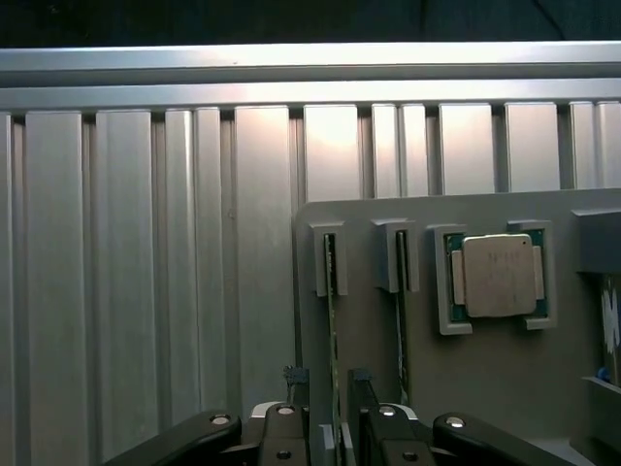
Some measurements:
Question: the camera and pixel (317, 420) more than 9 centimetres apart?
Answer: yes

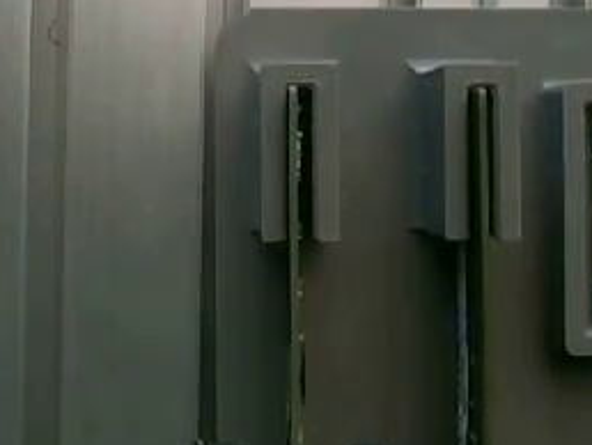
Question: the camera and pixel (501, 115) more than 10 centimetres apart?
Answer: yes

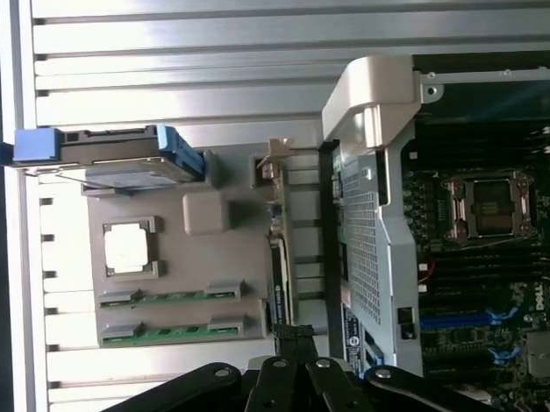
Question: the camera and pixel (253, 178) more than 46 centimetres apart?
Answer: no

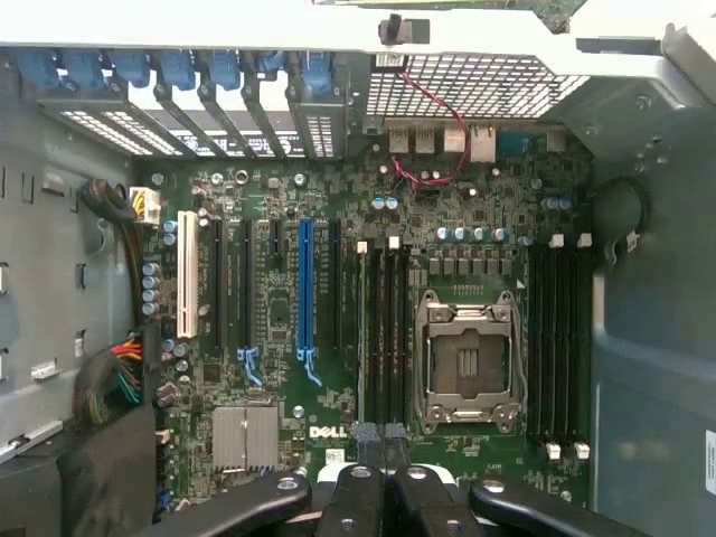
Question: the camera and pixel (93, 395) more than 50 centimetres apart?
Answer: no

